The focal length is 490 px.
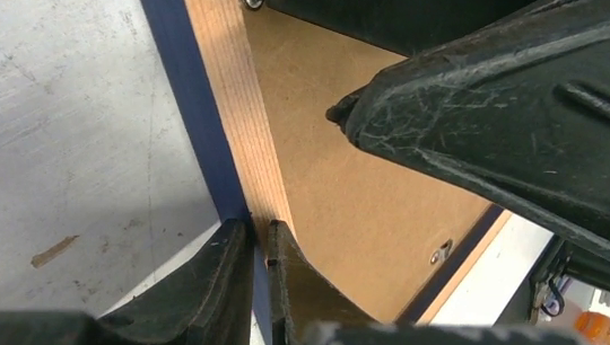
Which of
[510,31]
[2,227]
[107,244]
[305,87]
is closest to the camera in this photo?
[510,31]

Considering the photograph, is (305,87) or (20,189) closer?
(20,189)

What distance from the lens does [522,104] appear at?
3.35 inches

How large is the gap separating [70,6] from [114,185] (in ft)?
0.149

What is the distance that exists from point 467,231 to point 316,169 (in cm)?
16.1

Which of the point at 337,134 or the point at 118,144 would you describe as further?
the point at 337,134

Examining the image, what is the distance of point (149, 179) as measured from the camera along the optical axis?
13.3 cm

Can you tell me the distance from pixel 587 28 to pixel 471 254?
0.244m

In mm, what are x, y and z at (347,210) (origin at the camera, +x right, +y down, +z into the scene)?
(17, 15, 198)

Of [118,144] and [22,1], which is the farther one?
[118,144]

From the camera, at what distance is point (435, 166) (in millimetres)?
88

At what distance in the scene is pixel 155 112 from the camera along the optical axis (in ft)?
0.419

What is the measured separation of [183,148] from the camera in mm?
139

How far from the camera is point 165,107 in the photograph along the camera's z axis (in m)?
0.130

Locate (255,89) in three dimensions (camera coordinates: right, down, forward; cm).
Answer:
(-1.4, -2.3, 13.4)

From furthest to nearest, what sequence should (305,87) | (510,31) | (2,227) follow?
(305,87), (2,227), (510,31)

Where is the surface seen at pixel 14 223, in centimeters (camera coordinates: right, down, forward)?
(-6.7, 1.2, 10.8)

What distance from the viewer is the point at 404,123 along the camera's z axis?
0.082 metres

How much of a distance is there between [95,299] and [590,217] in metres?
0.122

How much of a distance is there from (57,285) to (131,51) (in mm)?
62

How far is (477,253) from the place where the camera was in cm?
31.1

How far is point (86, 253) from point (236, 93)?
58mm

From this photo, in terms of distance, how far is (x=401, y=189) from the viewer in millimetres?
225
